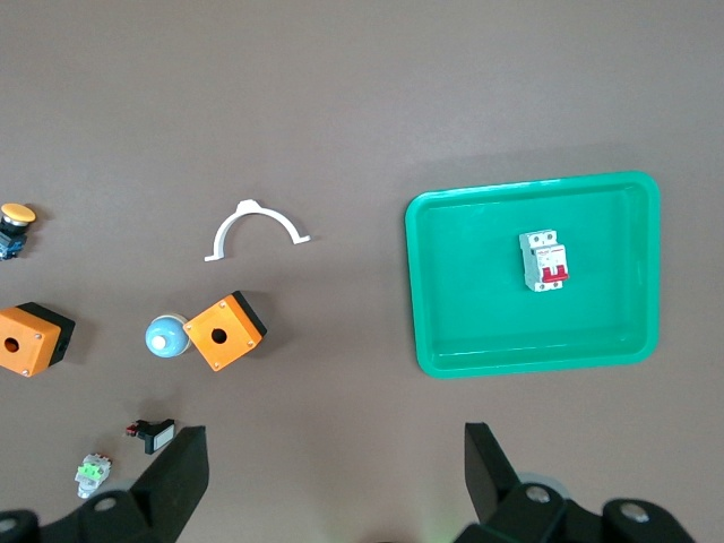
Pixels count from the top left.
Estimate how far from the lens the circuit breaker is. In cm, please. approx. 54.3cm
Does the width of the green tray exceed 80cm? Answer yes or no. no
